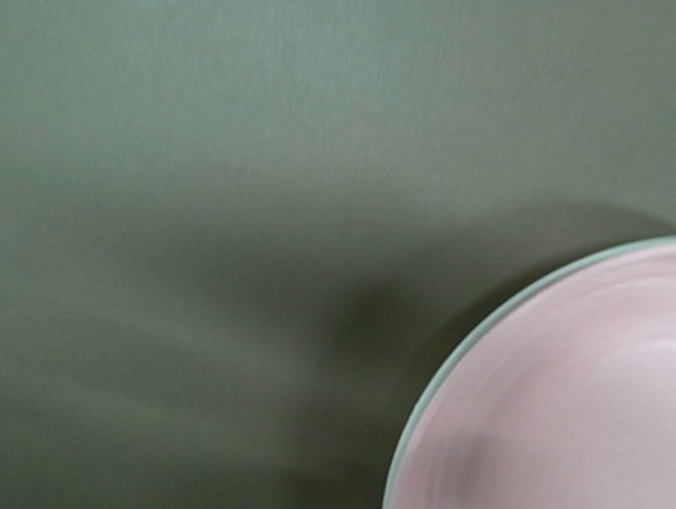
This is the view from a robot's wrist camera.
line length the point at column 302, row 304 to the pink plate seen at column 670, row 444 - 14.7 cm
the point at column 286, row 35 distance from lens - 21.0 cm
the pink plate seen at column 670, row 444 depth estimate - 23.2 cm
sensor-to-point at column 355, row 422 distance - 23.3 cm
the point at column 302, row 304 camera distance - 22.5 cm
